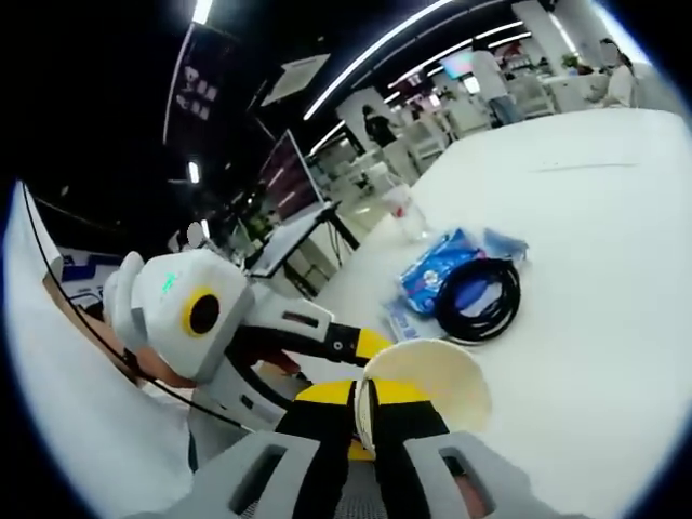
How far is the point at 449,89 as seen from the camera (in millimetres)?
2648

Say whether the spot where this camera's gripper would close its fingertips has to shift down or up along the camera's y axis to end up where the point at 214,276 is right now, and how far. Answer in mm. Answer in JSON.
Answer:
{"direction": "up", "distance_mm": 52}

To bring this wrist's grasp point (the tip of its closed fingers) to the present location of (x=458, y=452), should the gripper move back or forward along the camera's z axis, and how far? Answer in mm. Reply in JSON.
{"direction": "back", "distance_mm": 83}

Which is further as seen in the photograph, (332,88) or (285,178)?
(332,88)

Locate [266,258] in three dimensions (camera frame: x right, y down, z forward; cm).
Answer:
(-26.3, -3.1, 64.0)

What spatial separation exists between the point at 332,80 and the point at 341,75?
214mm

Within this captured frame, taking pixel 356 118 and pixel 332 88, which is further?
pixel 356 118

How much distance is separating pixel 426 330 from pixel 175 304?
0.863ft

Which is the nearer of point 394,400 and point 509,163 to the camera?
point 394,400

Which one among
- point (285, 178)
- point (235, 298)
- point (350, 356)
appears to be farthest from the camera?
point (285, 178)

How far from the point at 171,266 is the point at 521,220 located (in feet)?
1.45

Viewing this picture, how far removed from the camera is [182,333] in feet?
0.29

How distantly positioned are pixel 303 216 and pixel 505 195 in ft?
1.85

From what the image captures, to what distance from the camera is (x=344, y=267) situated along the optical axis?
23.83 inches

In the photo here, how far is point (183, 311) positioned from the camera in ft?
0.28

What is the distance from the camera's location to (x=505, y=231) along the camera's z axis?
1.038ft

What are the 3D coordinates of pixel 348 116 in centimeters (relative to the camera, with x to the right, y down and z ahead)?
(-15.7, -330.2, 413.7)

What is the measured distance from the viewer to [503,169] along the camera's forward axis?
46.7 centimetres

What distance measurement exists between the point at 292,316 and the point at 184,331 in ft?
0.25

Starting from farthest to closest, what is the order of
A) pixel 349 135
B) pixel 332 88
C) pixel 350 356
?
pixel 349 135
pixel 332 88
pixel 350 356

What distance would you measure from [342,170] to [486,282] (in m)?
4.75

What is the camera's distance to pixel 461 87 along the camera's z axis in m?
2.47

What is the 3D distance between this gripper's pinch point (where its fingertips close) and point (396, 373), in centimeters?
1.8

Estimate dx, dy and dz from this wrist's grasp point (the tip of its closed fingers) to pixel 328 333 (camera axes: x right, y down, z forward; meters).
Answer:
(-0.030, -0.013, 0.020)

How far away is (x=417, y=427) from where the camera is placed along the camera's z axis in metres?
0.06

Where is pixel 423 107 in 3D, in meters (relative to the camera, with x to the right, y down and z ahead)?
(0.972, -2.343, 2.604)

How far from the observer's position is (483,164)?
0.56 m
